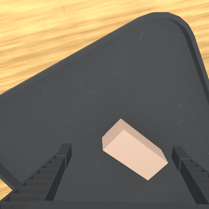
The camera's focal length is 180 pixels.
Would the tool's pointing direction hit within 3 cm of the tray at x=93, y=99?
a) No
b) Yes
Answer: a
Determine if the end effector, advanced 1.9 cm along its pointing direction, would still be short of the tray.
a) No
b) Yes
Answer: b
